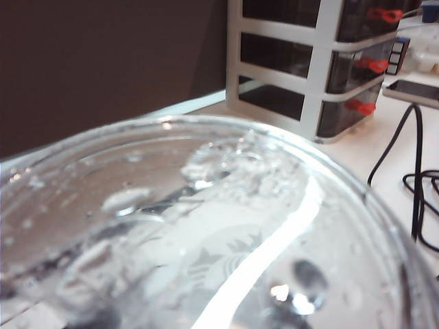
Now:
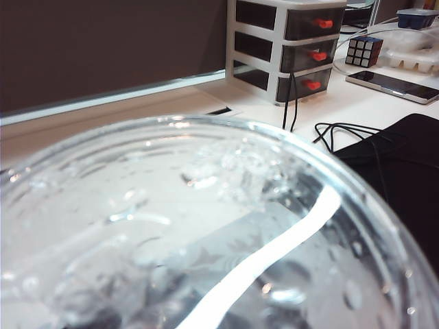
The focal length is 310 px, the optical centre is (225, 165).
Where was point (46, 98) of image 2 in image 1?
out of view
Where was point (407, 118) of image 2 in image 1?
out of view
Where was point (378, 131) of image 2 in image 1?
out of view
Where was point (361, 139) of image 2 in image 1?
out of view
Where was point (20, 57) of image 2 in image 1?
out of view
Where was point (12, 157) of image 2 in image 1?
out of view
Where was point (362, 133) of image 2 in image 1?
out of view
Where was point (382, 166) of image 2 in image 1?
out of view
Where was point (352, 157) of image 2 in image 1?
out of view
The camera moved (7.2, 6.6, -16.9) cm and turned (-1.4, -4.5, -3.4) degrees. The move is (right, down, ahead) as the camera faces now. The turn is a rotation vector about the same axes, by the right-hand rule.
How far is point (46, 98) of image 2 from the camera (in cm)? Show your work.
Same point in image 1: out of view, so can't triangulate
Depth by eye: about 45.8 cm
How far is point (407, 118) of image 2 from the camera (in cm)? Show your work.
Same point in image 1: out of view, so can't triangulate
Depth by eye: about 50.3 cm
